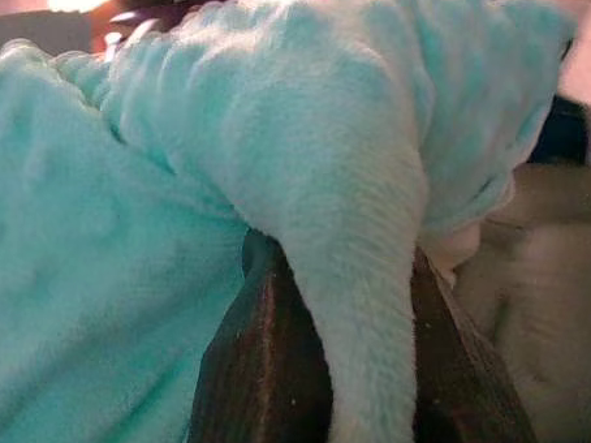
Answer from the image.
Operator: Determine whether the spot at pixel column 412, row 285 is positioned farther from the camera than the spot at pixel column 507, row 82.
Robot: no
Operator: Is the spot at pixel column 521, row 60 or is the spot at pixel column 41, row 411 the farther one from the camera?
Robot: the spot at pixel column 521, row 60
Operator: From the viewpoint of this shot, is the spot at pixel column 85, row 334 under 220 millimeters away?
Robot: yes
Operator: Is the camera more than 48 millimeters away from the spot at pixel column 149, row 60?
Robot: yes
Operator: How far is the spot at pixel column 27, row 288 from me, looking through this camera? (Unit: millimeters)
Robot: 98 millimeters
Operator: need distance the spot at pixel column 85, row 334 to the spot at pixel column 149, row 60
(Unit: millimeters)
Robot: 54 millimeters
